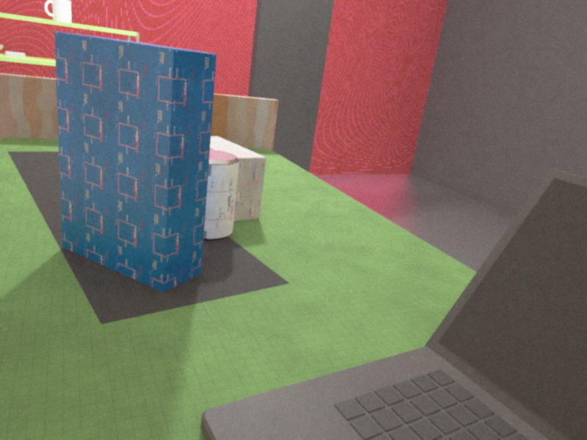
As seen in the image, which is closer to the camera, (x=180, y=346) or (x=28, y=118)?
(x=180, y=346)

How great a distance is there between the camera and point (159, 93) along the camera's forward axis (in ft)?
1.356

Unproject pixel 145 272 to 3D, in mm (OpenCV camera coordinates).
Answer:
(-154, 54, 478)

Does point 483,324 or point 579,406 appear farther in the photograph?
point 483,324

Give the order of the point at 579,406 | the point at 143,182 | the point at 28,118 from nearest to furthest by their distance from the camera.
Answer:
the point at 579,406, the point at 143,182, the point at 28,118

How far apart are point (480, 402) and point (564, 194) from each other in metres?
0.195

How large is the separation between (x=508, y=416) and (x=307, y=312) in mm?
202

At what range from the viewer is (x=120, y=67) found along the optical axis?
16.88 inches

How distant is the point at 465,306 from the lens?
41.5cm

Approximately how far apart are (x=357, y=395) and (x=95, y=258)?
33.0 cm

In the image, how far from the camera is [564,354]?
34.6 centimetres

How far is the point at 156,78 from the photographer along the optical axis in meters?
0.411

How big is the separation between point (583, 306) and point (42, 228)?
59.1cm

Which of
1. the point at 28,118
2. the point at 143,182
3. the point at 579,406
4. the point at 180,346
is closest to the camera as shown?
the point at 579,406

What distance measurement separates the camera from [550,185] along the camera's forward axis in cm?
41.7

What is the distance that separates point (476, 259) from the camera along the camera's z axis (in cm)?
256.5

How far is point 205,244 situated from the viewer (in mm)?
602

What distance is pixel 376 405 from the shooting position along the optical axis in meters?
0.337

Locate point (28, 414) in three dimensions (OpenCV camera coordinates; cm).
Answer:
(-17.5, 12.8, 30.3)

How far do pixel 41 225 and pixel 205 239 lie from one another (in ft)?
0.688

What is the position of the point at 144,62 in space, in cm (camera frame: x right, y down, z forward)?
(-13.4, -14.2, 41.4)

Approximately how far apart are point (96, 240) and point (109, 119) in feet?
0.453

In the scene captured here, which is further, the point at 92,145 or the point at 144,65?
the point at 92,145
